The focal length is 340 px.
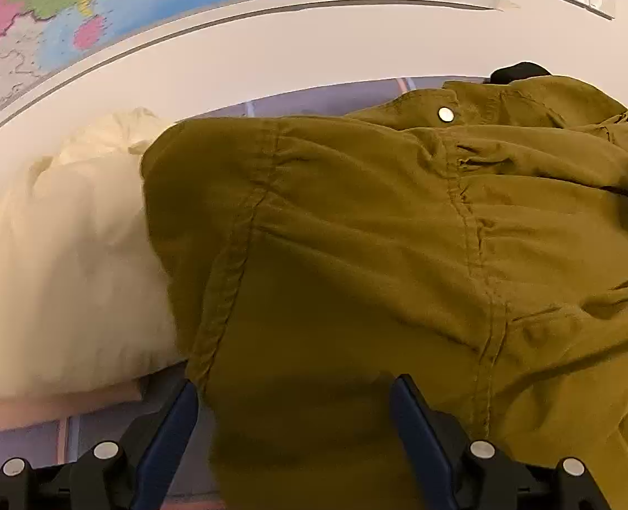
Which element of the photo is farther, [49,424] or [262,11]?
[262,11]

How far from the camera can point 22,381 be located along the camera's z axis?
0.119 meters

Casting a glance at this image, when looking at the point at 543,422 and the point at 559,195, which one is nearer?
the point at 543,422

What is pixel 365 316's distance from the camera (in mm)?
128

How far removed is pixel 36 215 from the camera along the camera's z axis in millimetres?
157

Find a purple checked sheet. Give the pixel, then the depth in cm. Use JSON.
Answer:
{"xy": [23, 447], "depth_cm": 13.4}

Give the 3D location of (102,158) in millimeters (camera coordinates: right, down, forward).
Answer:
(-148, -74, 210)

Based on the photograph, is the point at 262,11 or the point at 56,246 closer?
the point at 56,246

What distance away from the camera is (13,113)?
9.71 inches

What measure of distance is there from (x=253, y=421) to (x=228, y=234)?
0.075 meters

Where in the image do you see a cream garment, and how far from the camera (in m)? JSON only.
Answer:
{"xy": [35, 279], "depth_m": 0.135}

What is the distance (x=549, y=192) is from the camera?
17.2 cm

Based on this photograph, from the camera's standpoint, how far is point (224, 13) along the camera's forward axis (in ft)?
0.849

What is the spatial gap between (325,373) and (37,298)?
0.468 feet

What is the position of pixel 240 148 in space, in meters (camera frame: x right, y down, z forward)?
(-0.032, -0.049, 0.150)

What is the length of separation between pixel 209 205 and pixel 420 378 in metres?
0.110

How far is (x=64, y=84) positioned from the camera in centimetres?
25.2

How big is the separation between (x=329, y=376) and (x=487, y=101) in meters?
0.257

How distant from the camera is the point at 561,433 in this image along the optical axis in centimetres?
8.7

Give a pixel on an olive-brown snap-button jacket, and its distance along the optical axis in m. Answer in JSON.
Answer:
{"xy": [402, 274], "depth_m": 0.136}
